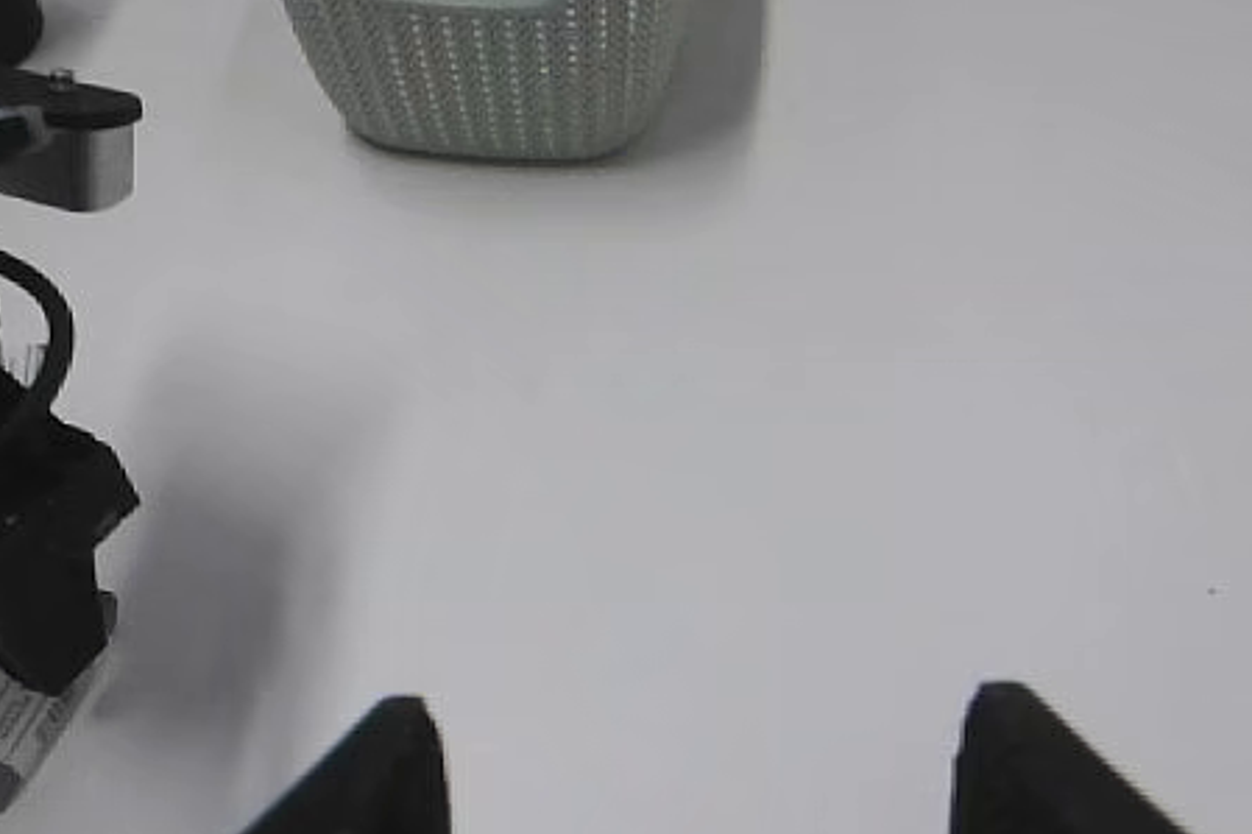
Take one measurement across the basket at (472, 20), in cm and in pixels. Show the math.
Actual span ≈ 13.6 cm
Opposite edges: (294, 25), (684, 25)
Span in the image = 684 − 294 = 390 px
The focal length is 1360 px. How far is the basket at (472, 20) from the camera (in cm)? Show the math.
Distance = focal length × actual span / span in the image = 1360 × 13.6 / 390 = 47.4 cm
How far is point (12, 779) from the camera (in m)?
0.355
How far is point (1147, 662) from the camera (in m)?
0.388
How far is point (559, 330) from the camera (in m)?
0.463
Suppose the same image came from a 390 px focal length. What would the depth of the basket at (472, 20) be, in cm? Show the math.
Distance = focal length × actual span / span in the image = 390 × 13.6 / 390 = 13.6 cm
